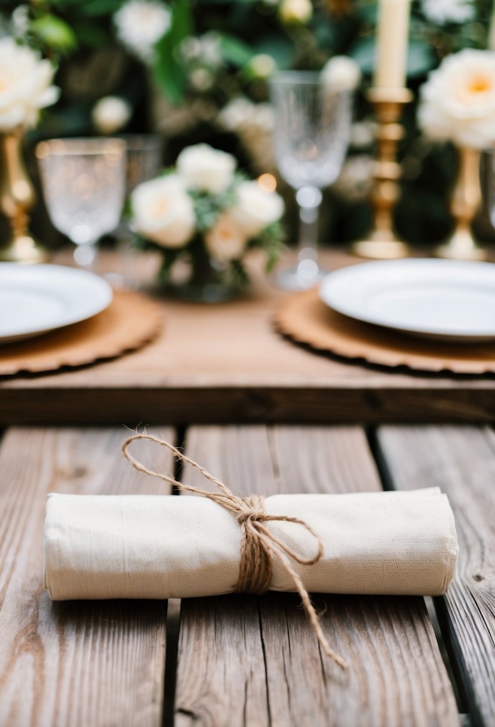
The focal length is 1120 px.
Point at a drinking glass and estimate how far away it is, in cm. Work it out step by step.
Pixel: (309, 155)
Edges: (303, 289), (311, 73)
Size in the image = sqrt((311 - 303)^2 + (289 - 73)^2) = 216 px
Actual size: about 19.8 cm
Distance from the camera = focal length * actual size / size in the image = 1120 * 19.8 / 216 = 102.7 cm
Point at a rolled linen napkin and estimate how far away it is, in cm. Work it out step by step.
Pixel: (246, 544)
Edges: (46, 541), (455, 544)
Size in the image = sqrt((455 - 46)^2 + (544 - 541)^2) = 409 px
Actual size: about 23.0 cm
Distance from the camera = focal length * actual size / size in the image = 1120 * 23.0 / 409 = 63.0 cm
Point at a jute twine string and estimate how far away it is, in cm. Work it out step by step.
Pixel: (252, 535)
Edges: (144, 433), (346, 666)
Size in the image = sqrt((346 - 144)^2 + (666 - 433)^2) = 308 px
Actual size: about 17.3 cm
Distance from the camera = focal length * actual size / size in the image = 1120 * 17.3 / 308 = 62.9 cm
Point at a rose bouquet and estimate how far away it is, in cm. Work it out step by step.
Pixel: (206, 222)
Edges: (161, 176), (268, 270)
Size in the image = sqrt((268 - 161)^2 + (270 - 176)^2) = 142 px
Actual size: about 12.3 cm
Distance from the camera = focal length * actual size / size in the image = 1120 * 12.3 / 142 = 97.0 cm
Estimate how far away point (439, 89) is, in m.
1.052
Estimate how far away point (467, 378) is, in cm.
80.6
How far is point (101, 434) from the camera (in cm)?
79.5
